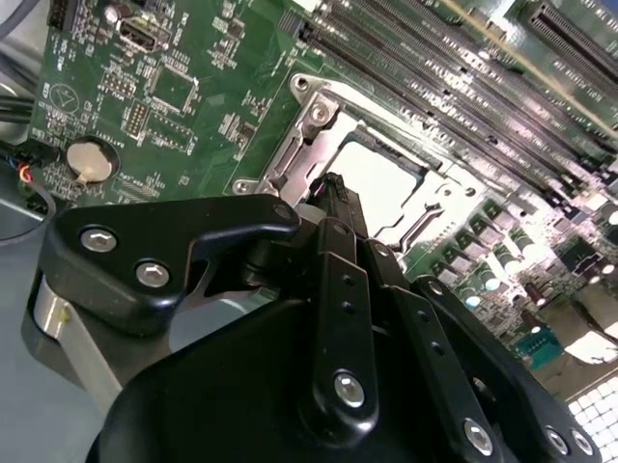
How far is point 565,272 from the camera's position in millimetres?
211

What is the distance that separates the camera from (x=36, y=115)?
0.17 meters

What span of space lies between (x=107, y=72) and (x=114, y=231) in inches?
4.48

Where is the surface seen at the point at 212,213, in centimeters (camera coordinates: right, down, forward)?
(-2.5, -0.4, 10.0)

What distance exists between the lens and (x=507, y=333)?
237mm

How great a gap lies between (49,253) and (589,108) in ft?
0.66

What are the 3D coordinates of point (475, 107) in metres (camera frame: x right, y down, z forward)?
(0.071, -0.051, 0.162)

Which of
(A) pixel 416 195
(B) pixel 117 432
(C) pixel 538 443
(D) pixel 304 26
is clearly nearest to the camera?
(B) pixel 117 432

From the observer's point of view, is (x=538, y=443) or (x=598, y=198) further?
(x=598, y=198)

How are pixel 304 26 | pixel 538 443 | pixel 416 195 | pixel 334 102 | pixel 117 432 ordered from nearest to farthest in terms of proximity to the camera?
pixel 117 432 → pixel 538 443 → pixel 304 26 → pixel 334 102 → pixel 416 195

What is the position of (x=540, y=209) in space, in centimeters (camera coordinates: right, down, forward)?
(11.7, -0.9, 19.0)

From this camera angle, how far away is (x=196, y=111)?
6.60 inches

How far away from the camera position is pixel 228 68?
0.16 meters

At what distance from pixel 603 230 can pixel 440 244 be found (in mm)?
83

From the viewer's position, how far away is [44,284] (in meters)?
0.07

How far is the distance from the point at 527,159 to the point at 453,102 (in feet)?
0.15

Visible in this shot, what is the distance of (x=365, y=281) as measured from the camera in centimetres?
9.8

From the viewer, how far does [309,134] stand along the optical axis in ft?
0.55

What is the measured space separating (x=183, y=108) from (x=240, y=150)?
3.0 cm

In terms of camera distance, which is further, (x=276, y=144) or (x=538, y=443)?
(x=276, y=144)

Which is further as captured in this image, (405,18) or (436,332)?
(405,18)

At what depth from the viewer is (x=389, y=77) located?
15.5cm

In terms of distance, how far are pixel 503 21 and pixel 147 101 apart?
0.15 m
